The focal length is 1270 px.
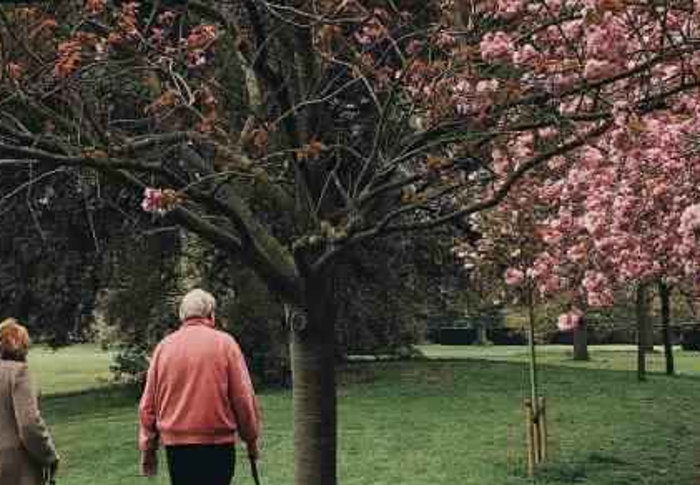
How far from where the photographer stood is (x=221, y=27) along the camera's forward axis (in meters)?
7.08

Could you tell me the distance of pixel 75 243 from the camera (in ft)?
81.6

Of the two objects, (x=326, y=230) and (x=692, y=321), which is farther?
(x=692, y=321)

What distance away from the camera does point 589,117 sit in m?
5.96

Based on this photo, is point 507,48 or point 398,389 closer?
point 507,48

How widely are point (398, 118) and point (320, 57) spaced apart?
58cm

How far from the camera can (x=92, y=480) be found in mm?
15177

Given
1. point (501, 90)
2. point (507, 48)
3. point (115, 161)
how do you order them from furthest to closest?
point (507, 48), point (501, 90), point (115, 161)

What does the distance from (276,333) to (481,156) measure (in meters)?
19.4

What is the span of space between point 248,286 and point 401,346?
9585mm

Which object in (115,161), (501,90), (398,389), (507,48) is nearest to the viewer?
(115,161)

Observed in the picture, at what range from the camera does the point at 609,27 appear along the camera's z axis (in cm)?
947

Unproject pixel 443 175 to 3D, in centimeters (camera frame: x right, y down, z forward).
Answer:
(51, -37, 698)

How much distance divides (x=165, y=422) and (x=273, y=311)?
17.7 m

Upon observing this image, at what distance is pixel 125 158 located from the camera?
555 cm

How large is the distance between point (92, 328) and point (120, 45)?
21.9 metres

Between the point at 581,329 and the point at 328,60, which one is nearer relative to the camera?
the point at 328,60

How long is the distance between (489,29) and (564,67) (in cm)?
315

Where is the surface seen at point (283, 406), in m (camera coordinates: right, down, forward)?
(-1.22, 3.00, 23.21)

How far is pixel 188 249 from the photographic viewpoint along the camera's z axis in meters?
25.5

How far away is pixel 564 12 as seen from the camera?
811 centimetres

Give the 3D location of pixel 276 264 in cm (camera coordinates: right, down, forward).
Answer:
(-38, 12, 652)

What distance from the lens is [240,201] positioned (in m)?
6.46
